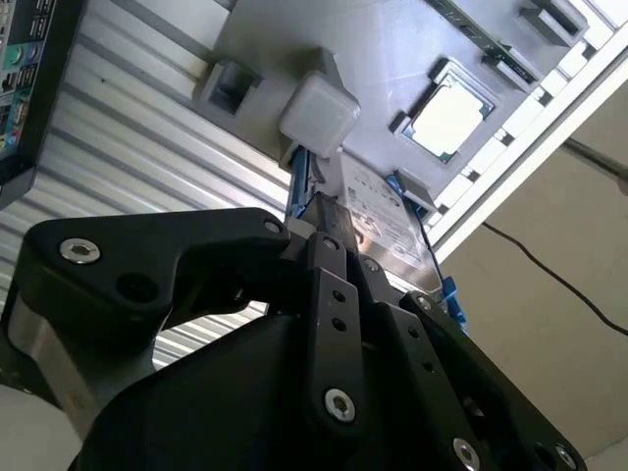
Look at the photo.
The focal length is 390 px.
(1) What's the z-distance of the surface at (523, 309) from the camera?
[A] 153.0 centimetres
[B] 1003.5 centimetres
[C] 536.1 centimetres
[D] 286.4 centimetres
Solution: [A]
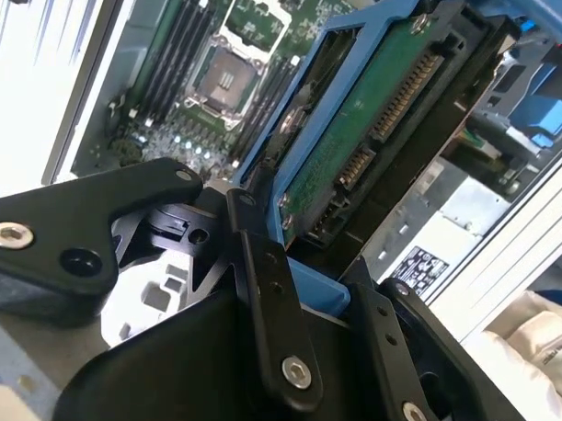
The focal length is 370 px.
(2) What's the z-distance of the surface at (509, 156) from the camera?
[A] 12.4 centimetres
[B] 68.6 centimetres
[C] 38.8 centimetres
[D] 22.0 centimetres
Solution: [C]
